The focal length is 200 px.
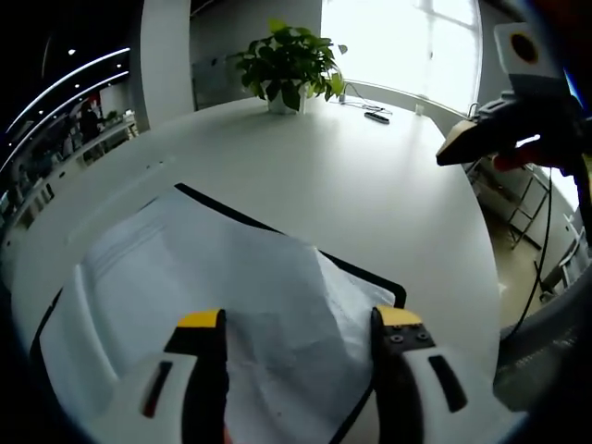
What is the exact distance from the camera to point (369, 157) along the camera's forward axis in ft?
1.080

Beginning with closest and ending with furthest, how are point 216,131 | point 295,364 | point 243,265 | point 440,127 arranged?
point 295,364 → point 243,265 → point 216,131 → point 440,127

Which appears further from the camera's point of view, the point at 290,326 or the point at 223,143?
the point at 223,143

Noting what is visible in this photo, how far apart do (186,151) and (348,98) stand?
1.232 meters

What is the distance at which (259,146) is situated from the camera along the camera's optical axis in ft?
1.155

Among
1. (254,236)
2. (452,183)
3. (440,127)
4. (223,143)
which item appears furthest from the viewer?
(440,127)

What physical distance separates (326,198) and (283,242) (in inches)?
3.70

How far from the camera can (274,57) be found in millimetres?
435

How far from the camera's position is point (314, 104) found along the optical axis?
0.787 meters

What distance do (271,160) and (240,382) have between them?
0.968ft

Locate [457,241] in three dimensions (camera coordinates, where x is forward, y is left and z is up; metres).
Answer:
(0.178, -0.194, -0.024)

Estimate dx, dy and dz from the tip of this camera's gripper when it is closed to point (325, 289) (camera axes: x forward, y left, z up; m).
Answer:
(0.005, -0.014, 0.015)

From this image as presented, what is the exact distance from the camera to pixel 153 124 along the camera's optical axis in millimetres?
1718

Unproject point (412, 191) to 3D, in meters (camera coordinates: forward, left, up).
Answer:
(0.254, -0.170, 0.047)

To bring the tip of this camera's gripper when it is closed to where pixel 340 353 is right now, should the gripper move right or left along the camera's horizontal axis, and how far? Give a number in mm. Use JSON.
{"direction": "right", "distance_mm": 20}

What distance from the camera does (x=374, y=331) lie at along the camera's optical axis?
0.091m

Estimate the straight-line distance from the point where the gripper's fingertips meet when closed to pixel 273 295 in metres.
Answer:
0.023

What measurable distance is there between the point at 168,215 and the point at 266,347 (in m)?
0.179

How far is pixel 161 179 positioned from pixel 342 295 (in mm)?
324

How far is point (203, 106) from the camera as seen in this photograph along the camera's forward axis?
2.611m

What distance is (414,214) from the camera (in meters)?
0.214

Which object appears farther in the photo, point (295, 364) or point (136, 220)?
point (136, 220)

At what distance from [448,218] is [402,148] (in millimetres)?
257

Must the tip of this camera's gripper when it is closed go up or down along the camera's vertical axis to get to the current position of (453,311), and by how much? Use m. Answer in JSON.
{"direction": "down", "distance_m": 0.020}

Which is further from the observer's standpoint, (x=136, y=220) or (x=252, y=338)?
(x=136, y=220)

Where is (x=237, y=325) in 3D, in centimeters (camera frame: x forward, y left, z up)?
(10.8, 3.9, -6.6)

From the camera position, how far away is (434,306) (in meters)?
0.124
